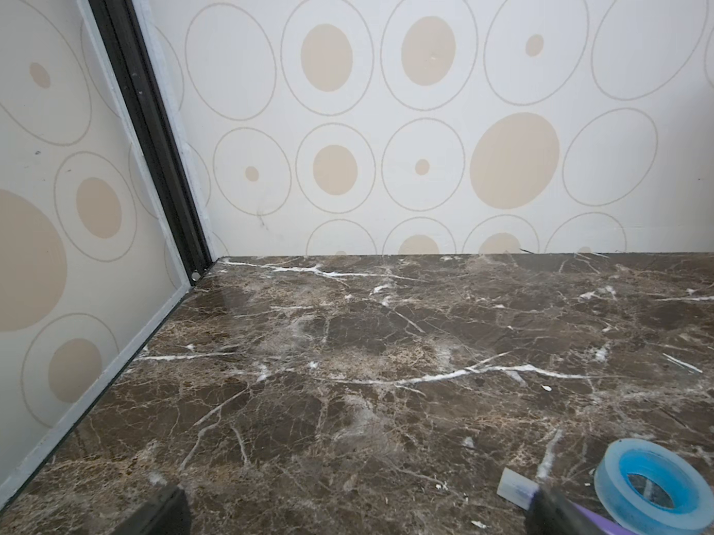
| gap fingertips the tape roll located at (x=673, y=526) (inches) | 7.1 |
